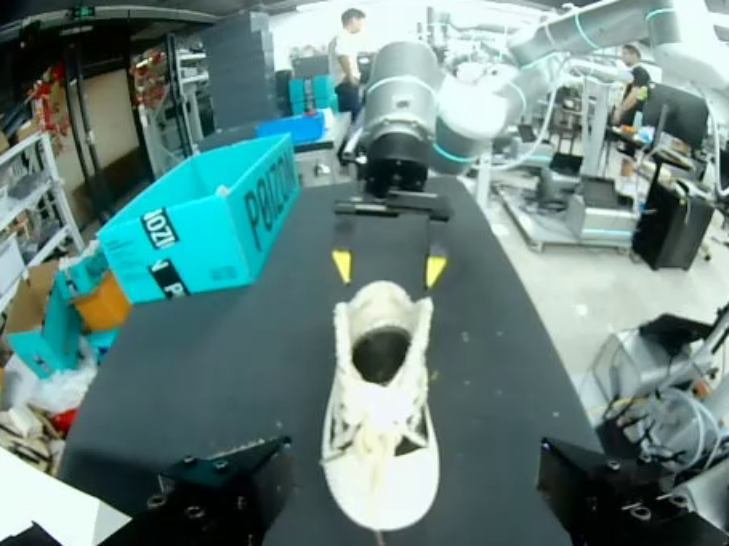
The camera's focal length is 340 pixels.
Looking from the camera, how much further away is point [290, 273] than point [543, 428] (m)? Answer in a sentence. Answer: Subtracting the depth of point [543, 428] from that of point [290, 273] gives 0.257 m.
Along the viewing direction, how far away is point [255, 277] (m)? Tell me briefly. Answer: In camera coordinates, point [255, 277] has a depth of 0.531 m.
ok so point [265, 421] and point [484, 333], which one is further away from the camera in this shot
Answer in a sentence. Answer: Out of point [265, 421] and point [484, 333], the one further from the camera is point [484, 333].
How far is point [241, 268] from where the picture was taken (m)? Tell me briefly. Answer: The camera is separated from point [241, 268] by 0.500 m.
Distance of point [196, 253] from the lens (m)? Tell me briefly. Answer: The scene depth at point [196, 253] is 0.477 m.
How far does point [241, 268] sit from point [290, 273] (m)? Tell me briefly. Answer: Point [290, 273] and point [241, 268] sit about 0.080 m from each other.
